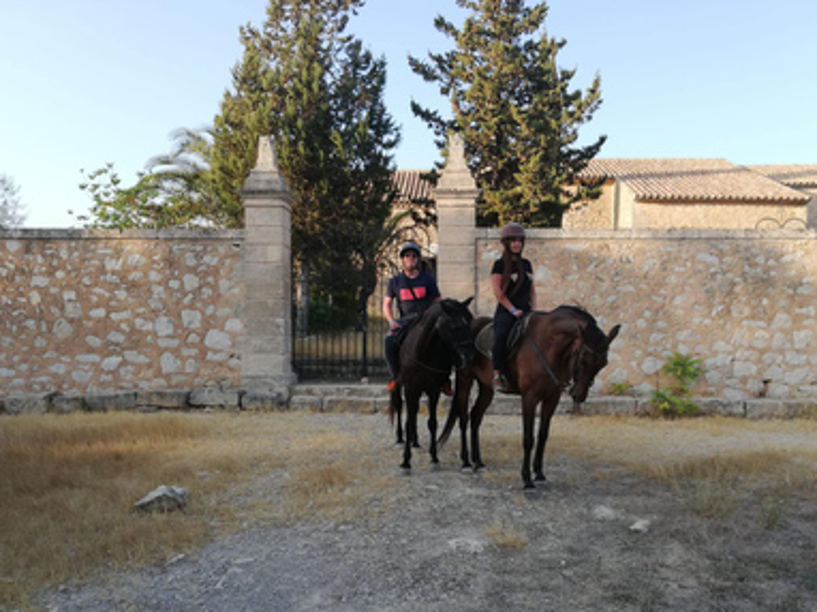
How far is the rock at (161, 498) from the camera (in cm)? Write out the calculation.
Edge pixels: (135, 502), (187, 502)
Real size: about 37.1 cm
Size in pixels = 187 - 135 = 52 px
Focal length: about 660 px
Distance from the camera = focal length * real size / size in pixels = 660 * 37.1 / 52 = 470.9 cm
